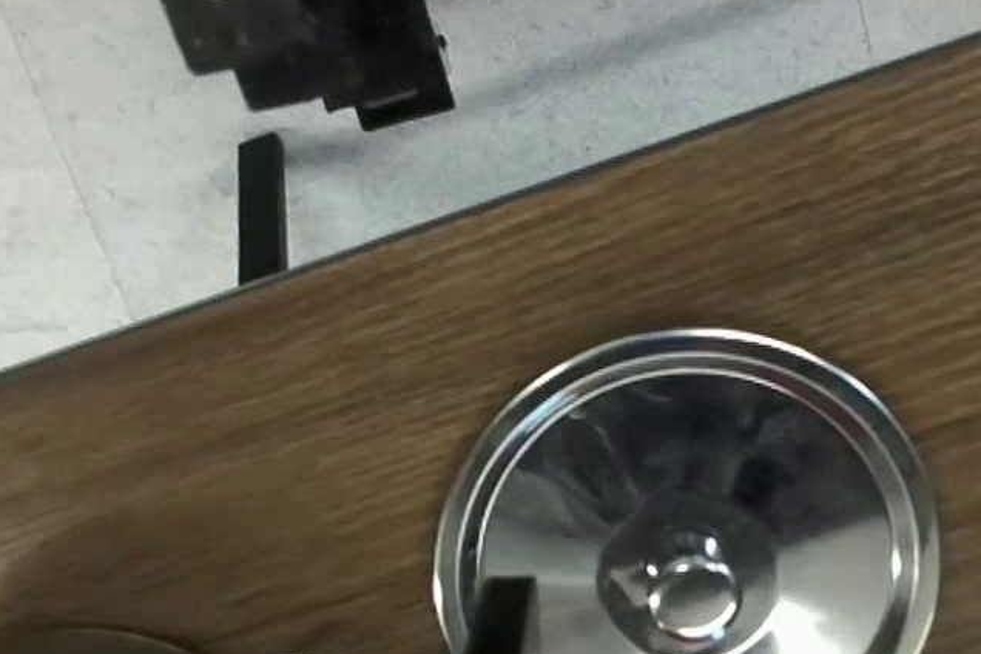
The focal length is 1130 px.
In reality, the central knob is 18 millimeters wide.
The lid lies at roughly 216 millimeters from the camera.
The distance from the camera to the central knob is 222 millimeters.
